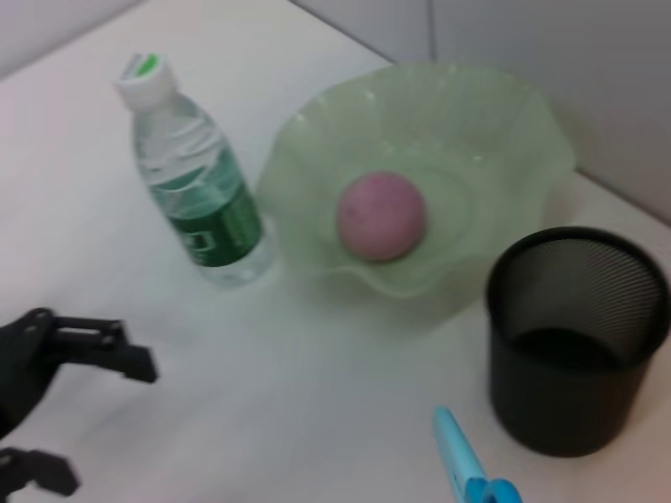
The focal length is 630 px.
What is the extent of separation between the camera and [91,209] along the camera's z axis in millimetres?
557

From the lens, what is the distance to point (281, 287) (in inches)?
18.26

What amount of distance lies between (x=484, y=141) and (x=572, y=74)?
8.2 cm

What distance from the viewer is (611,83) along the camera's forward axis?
402 mm

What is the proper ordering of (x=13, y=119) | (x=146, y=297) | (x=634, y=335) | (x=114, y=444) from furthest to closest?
(x=13, y=119) → (x=146, y=297) → (x=114, y=444) → (x=634, y=335)

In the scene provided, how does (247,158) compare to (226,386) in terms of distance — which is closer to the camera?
(226,386)

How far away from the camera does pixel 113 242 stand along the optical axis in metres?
0.526

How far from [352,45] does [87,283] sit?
337 mm

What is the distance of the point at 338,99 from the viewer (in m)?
0.497

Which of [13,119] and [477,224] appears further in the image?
[13,119]

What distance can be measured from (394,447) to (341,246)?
0.152 m

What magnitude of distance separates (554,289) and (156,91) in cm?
24.6

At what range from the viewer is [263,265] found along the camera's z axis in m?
0.472

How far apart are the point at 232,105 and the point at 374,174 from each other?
0.225 metres

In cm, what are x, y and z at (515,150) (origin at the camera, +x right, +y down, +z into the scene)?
(12.5, -7.4, 46.1)

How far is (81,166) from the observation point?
59.8 cm

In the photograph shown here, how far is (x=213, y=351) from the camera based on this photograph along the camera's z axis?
0.440m

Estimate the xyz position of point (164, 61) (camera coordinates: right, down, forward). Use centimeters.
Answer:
(-9.9, -10.7, 35.6)

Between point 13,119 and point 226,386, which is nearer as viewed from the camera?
point 226,386

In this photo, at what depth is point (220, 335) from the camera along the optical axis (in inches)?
17.61

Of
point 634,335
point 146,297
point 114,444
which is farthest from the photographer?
point 146,297

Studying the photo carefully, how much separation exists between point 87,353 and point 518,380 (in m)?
0.225

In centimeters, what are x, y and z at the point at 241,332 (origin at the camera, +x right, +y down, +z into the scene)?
(-7.1, 5.6, 44.6)
